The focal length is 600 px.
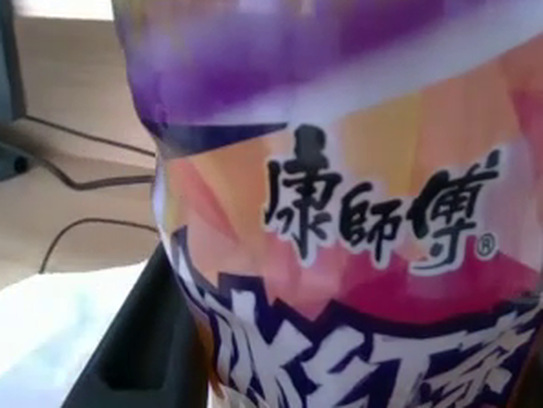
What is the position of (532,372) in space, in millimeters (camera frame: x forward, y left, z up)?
(83, -38, -24)

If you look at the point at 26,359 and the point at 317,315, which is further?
the point at 26,359

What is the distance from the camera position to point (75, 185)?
0.518 metres

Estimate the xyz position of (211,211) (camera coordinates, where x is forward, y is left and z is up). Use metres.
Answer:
(0.066, 0.007, -0.001)

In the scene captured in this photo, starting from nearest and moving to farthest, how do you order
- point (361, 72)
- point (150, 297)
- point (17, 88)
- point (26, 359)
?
point (361, 72) < point (150, 297) < point (26, 359) < point (17, 88)

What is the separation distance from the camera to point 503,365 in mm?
74

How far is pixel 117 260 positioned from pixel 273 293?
0.368 meters

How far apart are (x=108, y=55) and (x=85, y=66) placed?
29 mm

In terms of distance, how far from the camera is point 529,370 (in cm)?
8.4

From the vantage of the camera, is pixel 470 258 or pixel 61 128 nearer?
pixel 470 258

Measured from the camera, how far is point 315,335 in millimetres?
68

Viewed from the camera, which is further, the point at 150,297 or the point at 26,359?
the point at 26,359

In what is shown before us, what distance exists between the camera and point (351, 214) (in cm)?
6.0

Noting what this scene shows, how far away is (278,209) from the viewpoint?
6.2cm

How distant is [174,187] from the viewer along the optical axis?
70 millimetres

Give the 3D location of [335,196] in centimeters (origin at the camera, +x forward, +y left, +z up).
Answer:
(5.9, -0.6, 0.1)

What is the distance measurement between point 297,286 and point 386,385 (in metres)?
0.018

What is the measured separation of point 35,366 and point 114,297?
31 millimetres

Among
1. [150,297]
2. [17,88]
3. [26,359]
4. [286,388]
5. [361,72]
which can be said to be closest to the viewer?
[361,72]

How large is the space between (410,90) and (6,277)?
41.0cm

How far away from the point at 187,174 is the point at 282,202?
1.2 cm

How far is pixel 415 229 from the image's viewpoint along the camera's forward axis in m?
0.060

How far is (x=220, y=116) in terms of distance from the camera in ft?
0.195
